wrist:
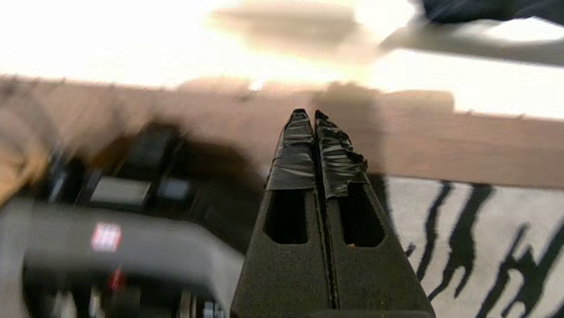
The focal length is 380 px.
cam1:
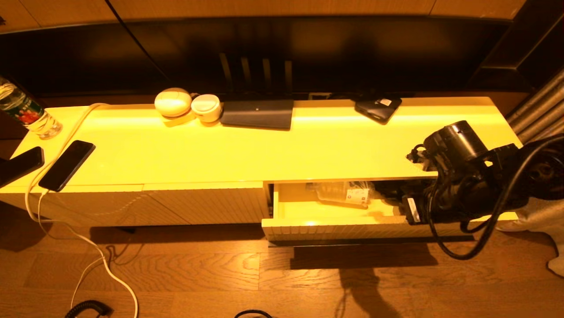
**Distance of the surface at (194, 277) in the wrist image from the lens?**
Depth: 0.482 metres.

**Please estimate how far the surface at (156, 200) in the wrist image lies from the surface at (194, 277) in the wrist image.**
I'd say 0.109 metres.

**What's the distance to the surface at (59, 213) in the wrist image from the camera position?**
It's roughly 0.477 metres from the lens.

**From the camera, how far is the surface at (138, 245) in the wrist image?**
Roughly 0.475 metres.

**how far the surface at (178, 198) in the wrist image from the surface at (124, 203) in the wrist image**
It comes to 0.069 metres.

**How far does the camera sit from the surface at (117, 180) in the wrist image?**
0.529 metres from the camera.

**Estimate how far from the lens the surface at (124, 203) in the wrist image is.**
Approximately 0.493 metres.

